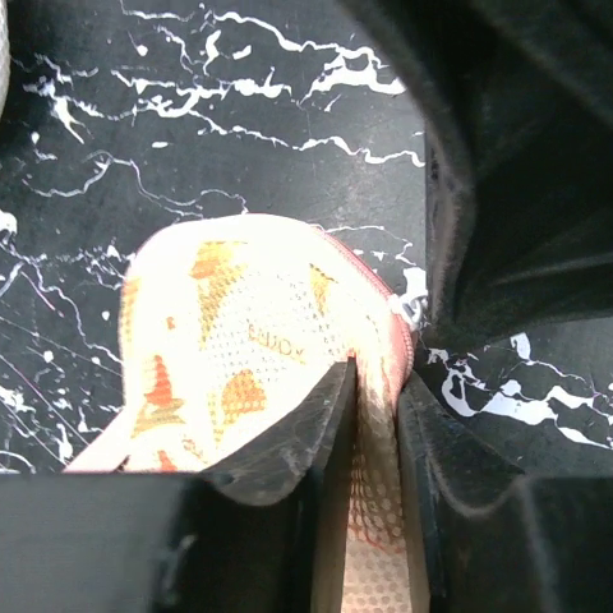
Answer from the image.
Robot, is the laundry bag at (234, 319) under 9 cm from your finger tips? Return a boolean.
True
